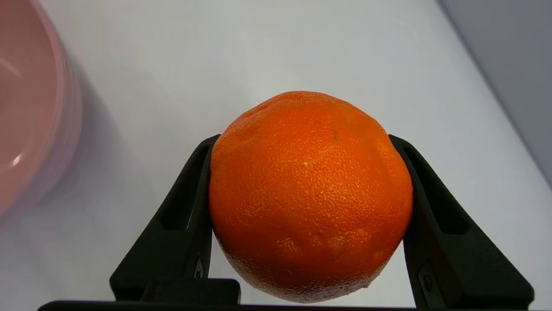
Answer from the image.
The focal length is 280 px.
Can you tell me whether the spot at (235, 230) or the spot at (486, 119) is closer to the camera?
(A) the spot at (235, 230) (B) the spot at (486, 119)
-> (A) the spot at (235, 230)
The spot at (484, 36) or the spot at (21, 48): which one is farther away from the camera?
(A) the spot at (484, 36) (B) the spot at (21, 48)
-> (A) the spot at (484, 36)
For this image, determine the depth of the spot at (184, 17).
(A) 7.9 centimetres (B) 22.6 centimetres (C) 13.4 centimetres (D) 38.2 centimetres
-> (B) 22.6 centimetres
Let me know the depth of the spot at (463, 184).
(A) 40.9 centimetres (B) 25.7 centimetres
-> (B) 25.7 centimetres
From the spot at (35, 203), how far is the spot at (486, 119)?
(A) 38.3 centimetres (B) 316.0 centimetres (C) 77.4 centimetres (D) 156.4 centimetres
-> (A) 38.3 centimetres
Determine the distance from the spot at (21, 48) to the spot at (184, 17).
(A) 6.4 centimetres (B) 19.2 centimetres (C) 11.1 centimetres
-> (C) 11.1 centimetres
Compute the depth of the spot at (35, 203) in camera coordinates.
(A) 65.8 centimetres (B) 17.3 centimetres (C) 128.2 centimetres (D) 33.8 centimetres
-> (B) 17.3 centimetres
